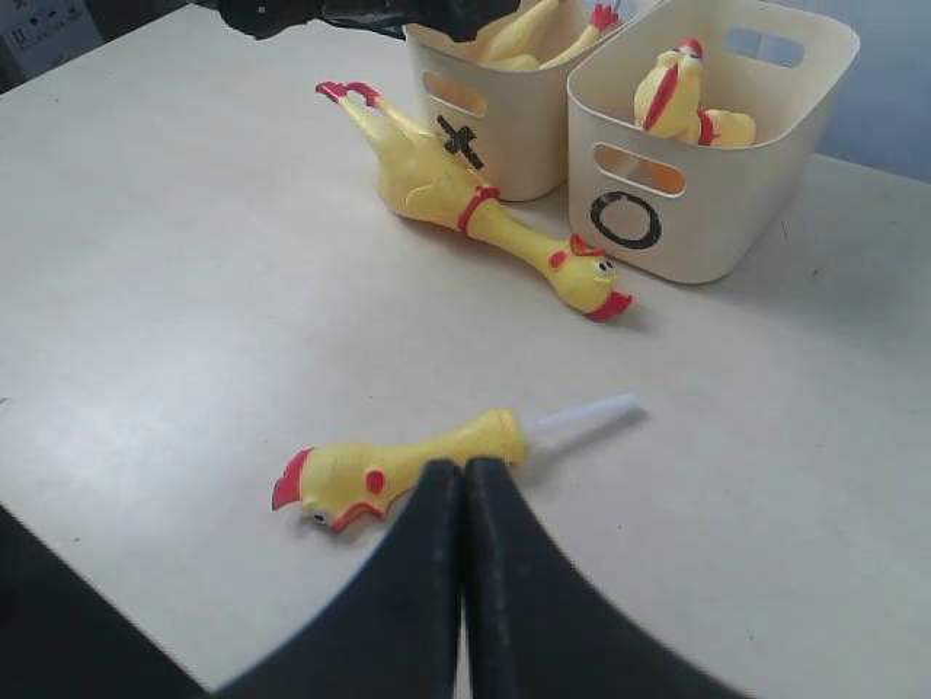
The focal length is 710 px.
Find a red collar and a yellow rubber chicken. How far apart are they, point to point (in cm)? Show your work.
Red collar: pixel (483, 192), depth ≈ 62.5 cm
Yellow rubber chicken: pixel (425, 185), depth ≈ 62.5 cm
Difference in the image plane ≈ 5.1 cm
Depth difference = 62.5 - 62.5 = 0.0 cm
Distance = sqrt(difference in the image plane^2 + depth difference^2) = sqrt(5.1^2 + 0.0^2) = 5.1 cm
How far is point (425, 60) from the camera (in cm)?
63.8
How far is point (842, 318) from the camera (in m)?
0.579
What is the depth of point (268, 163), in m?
0.775
